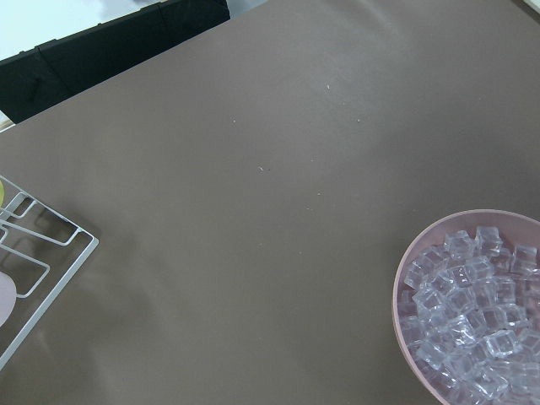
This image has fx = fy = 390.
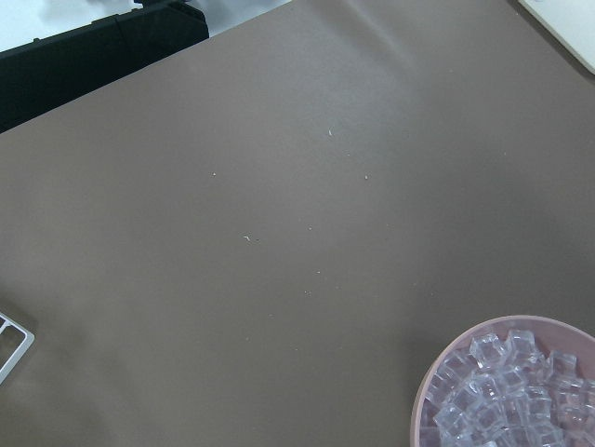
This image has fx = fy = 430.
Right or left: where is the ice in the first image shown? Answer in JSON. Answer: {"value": "right"}
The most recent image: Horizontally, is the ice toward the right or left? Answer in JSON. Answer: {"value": "right"}
